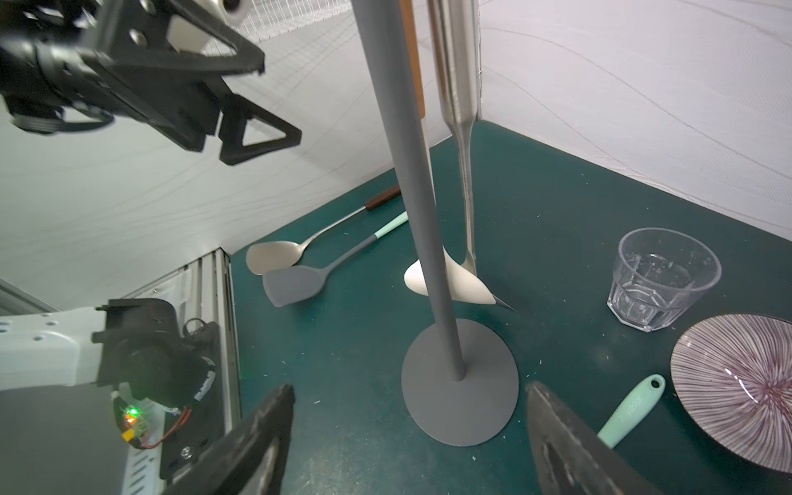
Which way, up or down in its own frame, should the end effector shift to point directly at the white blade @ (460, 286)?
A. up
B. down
B

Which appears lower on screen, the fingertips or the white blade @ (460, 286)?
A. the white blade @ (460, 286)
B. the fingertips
B

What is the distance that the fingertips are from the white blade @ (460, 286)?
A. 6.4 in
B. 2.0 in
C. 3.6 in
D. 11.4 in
A

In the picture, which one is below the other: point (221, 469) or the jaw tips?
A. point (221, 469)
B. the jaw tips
A

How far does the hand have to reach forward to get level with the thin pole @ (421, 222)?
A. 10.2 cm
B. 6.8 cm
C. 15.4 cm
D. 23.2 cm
A

